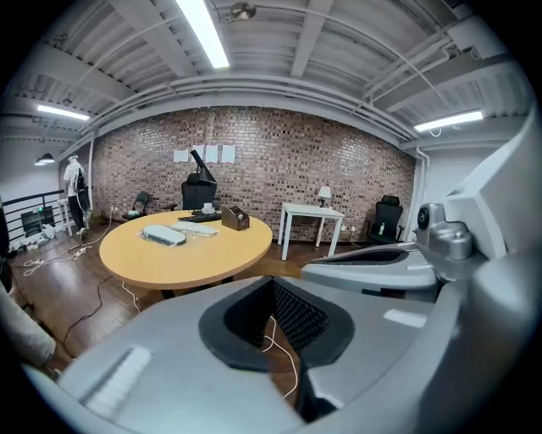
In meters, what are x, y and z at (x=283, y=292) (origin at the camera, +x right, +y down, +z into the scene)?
(0.010, 0.058, 0.087)

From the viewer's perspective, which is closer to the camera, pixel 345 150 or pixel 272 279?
pixel 272 279

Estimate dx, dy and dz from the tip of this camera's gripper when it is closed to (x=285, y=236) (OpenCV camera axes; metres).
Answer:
(0.208, 0.252, 1.593)

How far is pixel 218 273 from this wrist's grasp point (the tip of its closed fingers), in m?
0.325

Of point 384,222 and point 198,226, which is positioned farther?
point 384,222

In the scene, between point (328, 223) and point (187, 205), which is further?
point (328, 223)

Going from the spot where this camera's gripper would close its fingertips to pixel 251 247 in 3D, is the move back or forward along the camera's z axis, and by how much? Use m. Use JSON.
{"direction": "forward", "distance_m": 0.444}

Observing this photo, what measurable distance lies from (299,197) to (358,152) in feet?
4.977

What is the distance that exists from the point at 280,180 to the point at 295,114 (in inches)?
48.31

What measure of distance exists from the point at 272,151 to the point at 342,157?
129.2 cm

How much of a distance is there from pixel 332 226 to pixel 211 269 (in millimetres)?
2376

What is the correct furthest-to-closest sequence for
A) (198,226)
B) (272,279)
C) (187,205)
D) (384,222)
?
(384,222) > (187,205) > (198,226) > (272,279)

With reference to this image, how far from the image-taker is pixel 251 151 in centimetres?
196.0

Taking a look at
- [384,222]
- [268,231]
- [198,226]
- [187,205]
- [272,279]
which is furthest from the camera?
[384,222]

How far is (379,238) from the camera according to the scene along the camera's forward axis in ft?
5.755

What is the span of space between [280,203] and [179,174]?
1876mm

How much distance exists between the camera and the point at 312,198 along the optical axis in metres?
2.181

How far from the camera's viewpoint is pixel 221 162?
196.8cm

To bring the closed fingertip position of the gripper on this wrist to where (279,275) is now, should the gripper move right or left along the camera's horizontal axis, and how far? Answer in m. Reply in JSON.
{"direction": "right", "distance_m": 0.115}

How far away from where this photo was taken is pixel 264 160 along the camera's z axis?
6.579ft

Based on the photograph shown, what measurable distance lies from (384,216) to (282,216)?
1.939 meters

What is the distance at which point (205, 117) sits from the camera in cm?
177.1

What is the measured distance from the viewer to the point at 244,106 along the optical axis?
1779 millimetres

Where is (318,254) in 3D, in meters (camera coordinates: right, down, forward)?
(0.810, 0.668, 1.985)

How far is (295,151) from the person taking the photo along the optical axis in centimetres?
199.3

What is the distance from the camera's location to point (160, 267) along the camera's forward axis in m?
0.320

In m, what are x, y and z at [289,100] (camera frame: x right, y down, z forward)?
(0.336, -1.974, 1.767)
